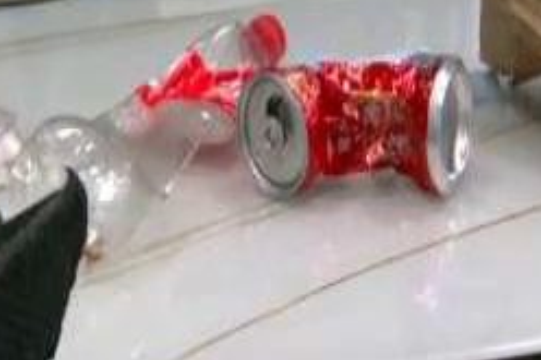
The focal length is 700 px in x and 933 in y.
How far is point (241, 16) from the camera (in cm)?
67.3
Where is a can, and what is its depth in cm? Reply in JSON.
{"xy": [330, 118], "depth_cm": 39.3}
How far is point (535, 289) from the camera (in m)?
0.323
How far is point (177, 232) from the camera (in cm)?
37.7
